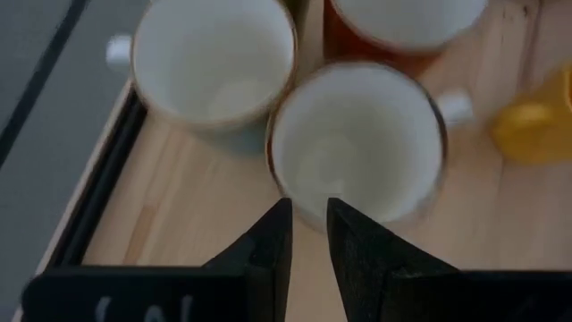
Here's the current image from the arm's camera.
direct distance the surface at <187, 22>–the surface at <392, 164>	141 mm
camera distance the surface at <208, 215> minus the surface at <254, 19>	94 mm
3D dist the cream-yellow mug at <357, 144> to the surface at <254, 19>	93 mm
viewer distance to the cream-yellow mug at <357, 144>	152 mm
